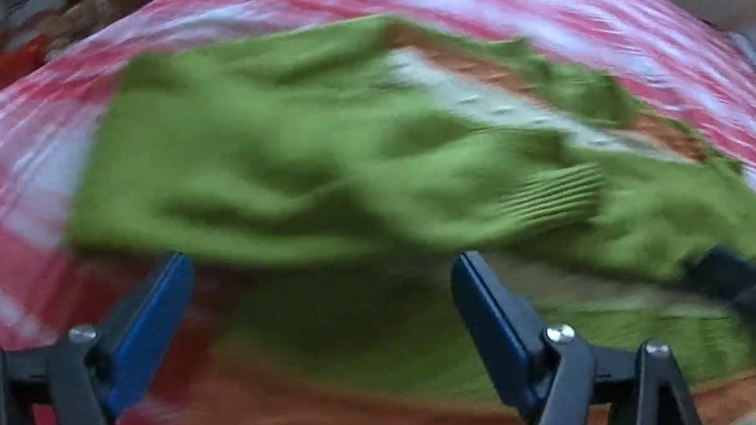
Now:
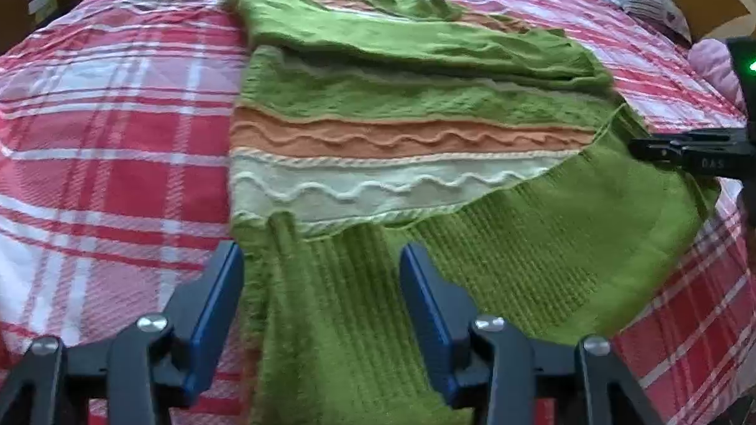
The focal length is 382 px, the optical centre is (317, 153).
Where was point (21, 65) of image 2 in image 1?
[35, 103]
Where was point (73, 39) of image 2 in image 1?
[93, 82]
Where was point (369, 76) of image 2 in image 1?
hidden
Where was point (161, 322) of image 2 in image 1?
on the gripper
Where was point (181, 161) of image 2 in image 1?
hidden
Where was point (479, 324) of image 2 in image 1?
on the gripper
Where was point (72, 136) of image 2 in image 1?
[20, 284]
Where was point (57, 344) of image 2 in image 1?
on the gripper
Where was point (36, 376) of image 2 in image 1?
on the gripper
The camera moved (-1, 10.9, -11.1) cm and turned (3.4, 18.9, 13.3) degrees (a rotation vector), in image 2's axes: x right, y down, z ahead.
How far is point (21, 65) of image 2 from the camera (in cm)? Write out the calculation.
Match in image 1: (35, 103)
Lens distortion: too large to triangulate
Depth ~ 25.0 cm
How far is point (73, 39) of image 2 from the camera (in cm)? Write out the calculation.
Match in image 1: (93, 82)
Lens distortion: too large to triangulate
Depth ~ 27.7 cm
